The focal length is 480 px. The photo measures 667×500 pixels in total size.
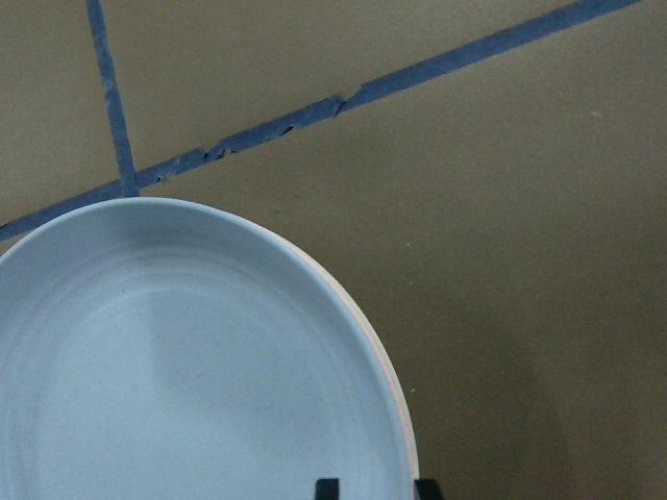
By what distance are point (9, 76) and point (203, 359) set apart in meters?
0.24

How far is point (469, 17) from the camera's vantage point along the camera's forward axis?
0.23 m

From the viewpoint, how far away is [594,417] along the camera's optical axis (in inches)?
7.81

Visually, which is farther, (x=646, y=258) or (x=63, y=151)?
(x=63, y=151)

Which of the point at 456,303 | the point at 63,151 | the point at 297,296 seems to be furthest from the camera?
the point at 63,151

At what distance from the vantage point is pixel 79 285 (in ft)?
0.72

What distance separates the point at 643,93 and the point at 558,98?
0.03 meters

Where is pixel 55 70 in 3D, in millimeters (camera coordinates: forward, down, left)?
(298, -111, 173)

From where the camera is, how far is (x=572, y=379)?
7.94 inches

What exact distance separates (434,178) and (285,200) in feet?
0.24

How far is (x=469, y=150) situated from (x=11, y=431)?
253 millimetres

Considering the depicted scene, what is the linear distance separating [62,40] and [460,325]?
11.47 inches

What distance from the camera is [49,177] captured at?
0.29 m

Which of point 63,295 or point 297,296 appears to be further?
point 63,295

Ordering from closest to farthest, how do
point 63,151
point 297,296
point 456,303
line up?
point 297,296
point 456,303
point 63,151

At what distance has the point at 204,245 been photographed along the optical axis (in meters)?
0.20

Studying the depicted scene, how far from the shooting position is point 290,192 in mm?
244

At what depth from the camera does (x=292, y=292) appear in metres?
0.20

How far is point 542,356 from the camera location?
20.6 cm

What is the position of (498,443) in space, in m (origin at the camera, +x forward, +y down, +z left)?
(0.208, 0.084, -0.071)

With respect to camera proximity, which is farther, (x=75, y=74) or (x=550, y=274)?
(x=75, y=74)

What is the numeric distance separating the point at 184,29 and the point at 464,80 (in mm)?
159

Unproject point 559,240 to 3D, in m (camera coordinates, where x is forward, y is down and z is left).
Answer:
(0.207, -0.004, -0.096)
